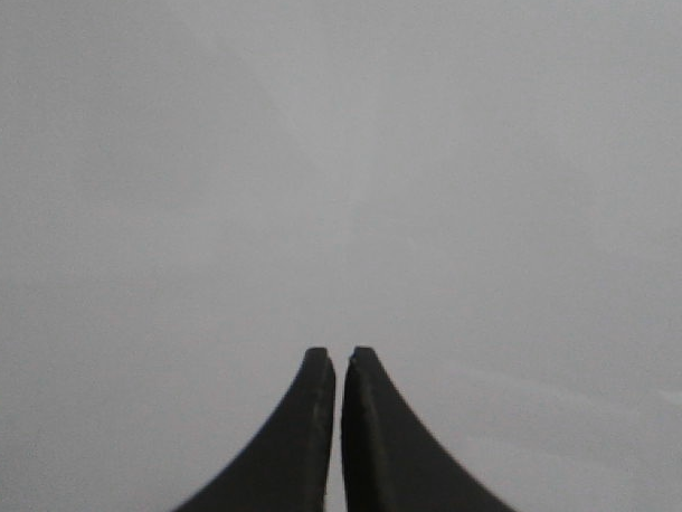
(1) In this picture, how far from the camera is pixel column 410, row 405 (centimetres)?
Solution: 28.1 centimetres
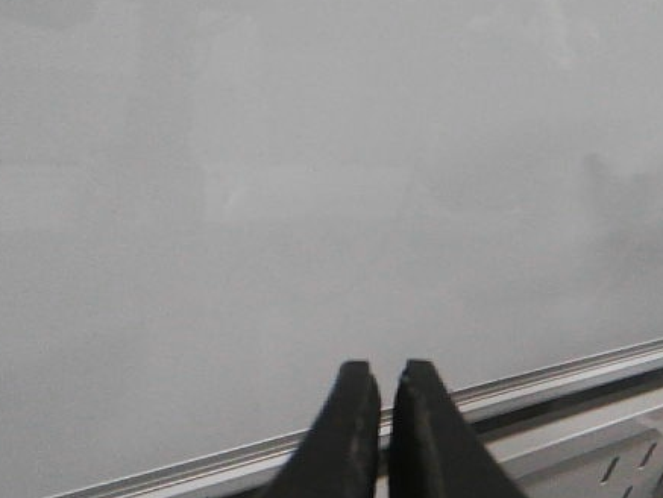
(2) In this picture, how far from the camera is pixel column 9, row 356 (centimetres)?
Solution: 21.8 centimetres
